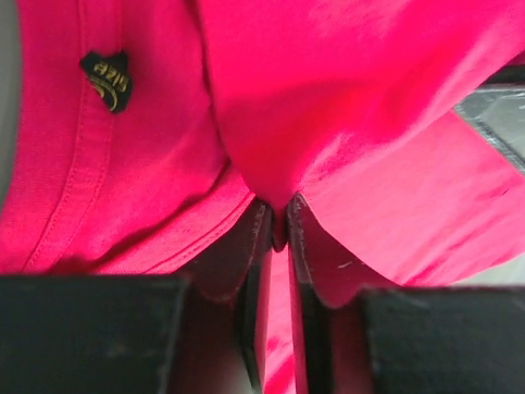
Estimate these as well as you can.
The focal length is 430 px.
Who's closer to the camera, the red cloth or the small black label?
the small black label

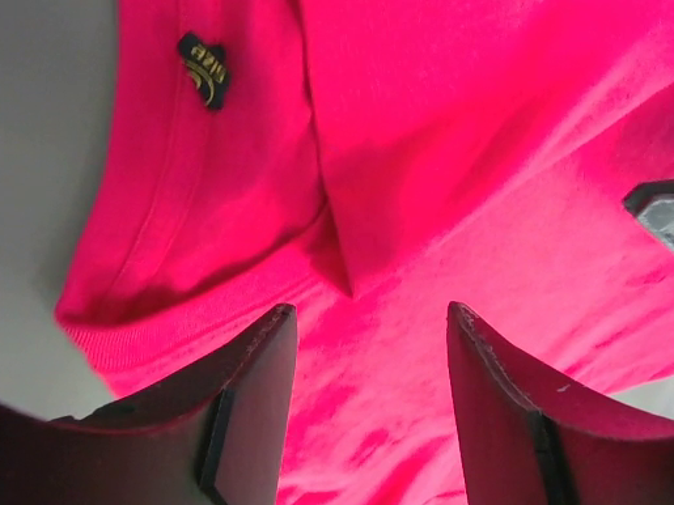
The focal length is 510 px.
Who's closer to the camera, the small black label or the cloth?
the small black label

